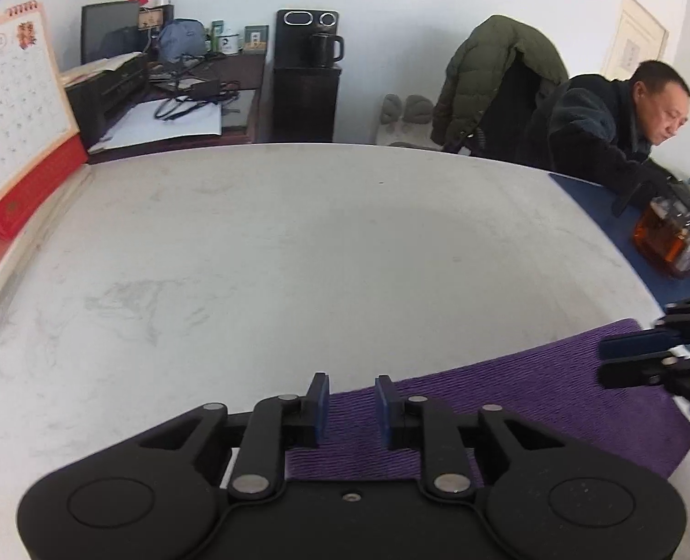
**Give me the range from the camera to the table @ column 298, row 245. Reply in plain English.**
From the viewpoint of this photo, the table @ column 298, row 245 is 28.8cm away.

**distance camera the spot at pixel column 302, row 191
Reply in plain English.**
The picture puts the spot at pixel column 302, row 191 at a depth of 35.1cm.

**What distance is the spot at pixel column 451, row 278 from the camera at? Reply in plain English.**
By my estimate, the spot at pixel column 451, row 278 is 28.0cm from the camera.

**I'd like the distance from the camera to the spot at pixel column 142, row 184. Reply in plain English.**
In camera coordinates, the spot at pixel column 142, row 184 has a depth of 34.5cm.

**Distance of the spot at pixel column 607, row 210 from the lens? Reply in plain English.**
Relative to the camera, the spot at pixel column 607, row 210 sits at a depth of 45.9cm.

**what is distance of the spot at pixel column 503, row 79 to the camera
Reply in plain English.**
The estimated depth of the spot at pixel column 503, row 79 from the camera is 105.2cm.

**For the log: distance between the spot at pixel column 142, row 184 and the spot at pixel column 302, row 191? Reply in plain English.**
The 3D distance between the spot at pixel column 142, row 184 and the spot at pixel column 302, row 191 comes to 19.8cm.

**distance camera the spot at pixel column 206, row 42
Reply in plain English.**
Relative to the camera, the spot at pixel column 206, row 42 sits at a depth of 121.4cm.

